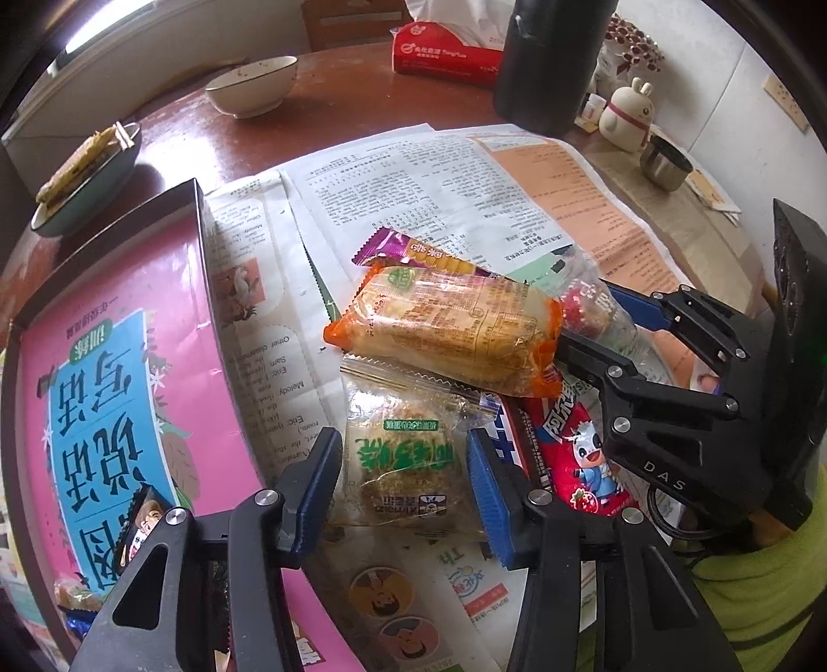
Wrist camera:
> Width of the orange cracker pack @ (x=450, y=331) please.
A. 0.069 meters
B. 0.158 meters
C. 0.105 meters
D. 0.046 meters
D
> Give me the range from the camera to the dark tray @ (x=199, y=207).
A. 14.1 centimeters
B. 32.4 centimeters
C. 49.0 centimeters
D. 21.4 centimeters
A
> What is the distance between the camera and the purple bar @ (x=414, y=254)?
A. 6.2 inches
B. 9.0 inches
A
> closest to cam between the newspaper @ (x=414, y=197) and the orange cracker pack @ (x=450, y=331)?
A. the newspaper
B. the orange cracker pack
B
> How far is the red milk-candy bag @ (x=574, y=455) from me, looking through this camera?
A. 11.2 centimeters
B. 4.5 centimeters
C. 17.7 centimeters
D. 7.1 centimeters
A
